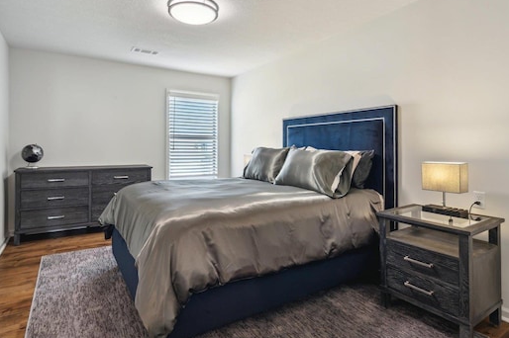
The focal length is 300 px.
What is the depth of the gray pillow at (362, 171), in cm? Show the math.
Edges: (369, 150), (356, 188)
Real size ~ 37.6 cm
Size in the image = sqrt((369 - 356)**2 + (188 - 150)**2) = 40 px
Distance from the camera = focal length * real size / size in the image = 300 * 37.6 / 40 = 282.0 cm
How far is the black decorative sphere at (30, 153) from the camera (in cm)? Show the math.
Edges: (20, 153), (43, 153)
Real size ~ 29.4 cm
Size in the image = 43 - 20 = 23 px
Distance from the camera = focal length * real size / size in the image = 300 * 29.4 / 23 = 383.5 cm
